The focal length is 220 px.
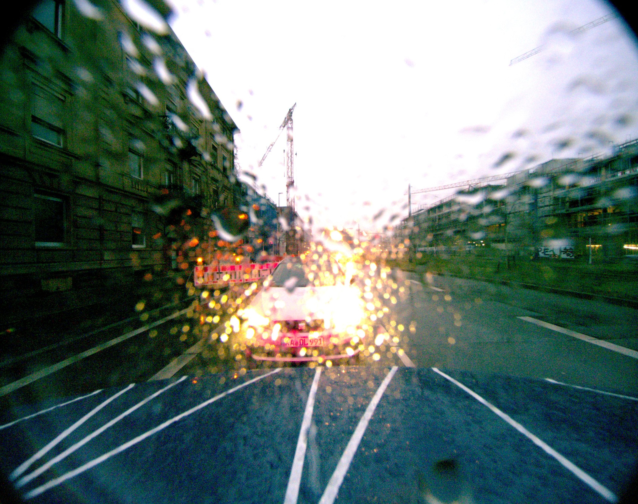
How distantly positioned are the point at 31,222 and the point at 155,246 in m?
5.32

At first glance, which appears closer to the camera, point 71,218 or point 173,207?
point 71,218

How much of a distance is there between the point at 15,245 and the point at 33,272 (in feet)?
3.18

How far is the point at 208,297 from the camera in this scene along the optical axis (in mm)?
10330

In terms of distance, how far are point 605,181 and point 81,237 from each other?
62.0 meters

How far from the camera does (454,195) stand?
78.6 meters

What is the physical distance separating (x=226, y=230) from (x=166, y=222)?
868 cm

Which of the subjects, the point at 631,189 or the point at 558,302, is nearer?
the point at 558,302

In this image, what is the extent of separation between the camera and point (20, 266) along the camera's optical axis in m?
7.02

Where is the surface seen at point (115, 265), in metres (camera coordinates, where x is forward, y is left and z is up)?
(10.15, 9.28, -0.51)

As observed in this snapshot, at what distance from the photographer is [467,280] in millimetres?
10487

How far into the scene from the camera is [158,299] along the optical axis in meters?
8.27

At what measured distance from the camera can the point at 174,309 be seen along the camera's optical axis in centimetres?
710

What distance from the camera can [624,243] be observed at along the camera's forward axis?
33005 mm

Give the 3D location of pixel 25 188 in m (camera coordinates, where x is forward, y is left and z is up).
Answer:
(7.21, 9.48, 2.12)

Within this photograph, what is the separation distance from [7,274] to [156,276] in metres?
5.78

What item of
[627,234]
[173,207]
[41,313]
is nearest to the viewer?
[41,313]

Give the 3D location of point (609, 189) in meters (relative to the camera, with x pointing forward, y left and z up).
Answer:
(35.46, -45.73, 10.33)

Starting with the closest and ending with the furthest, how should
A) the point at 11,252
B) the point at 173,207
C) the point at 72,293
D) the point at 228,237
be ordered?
the point at 11,252 → the point at 72,293 → the point at 173,207 → the point at 228,237

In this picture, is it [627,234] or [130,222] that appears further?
[627,234]

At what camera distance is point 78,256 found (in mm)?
8704

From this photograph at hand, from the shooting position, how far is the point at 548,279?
426 inches

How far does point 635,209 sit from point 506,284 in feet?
174
